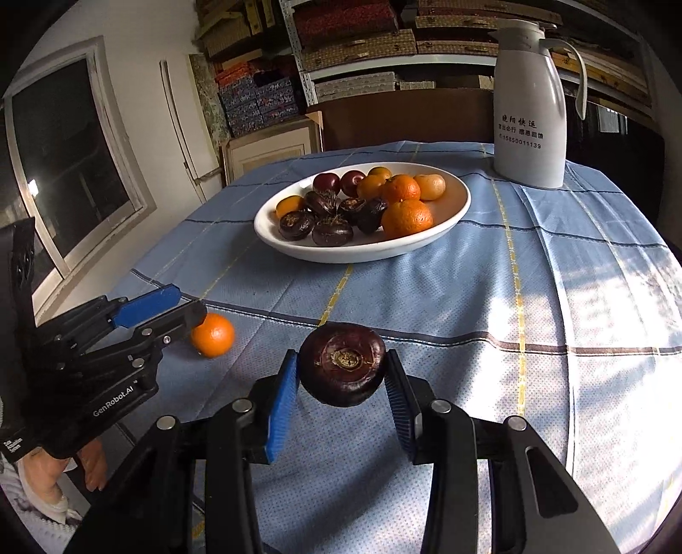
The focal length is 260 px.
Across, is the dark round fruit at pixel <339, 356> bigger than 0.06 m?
No.

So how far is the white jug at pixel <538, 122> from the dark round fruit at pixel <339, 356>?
42.7 cm.

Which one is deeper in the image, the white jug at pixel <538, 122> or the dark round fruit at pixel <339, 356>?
The white jug.

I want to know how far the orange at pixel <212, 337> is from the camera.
18.3 cm.

